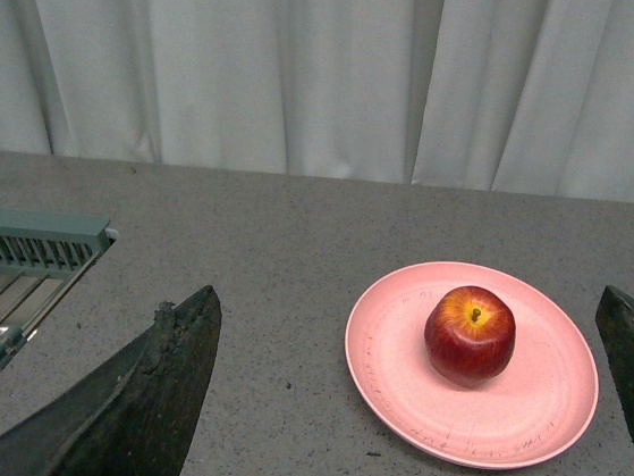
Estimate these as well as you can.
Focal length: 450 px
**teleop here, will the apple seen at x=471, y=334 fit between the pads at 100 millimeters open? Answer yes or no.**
yes

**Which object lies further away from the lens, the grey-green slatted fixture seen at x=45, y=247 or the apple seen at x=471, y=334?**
the grey-green slatted fixture

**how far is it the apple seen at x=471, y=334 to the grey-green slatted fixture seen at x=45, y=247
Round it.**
approximately 57 centimeters

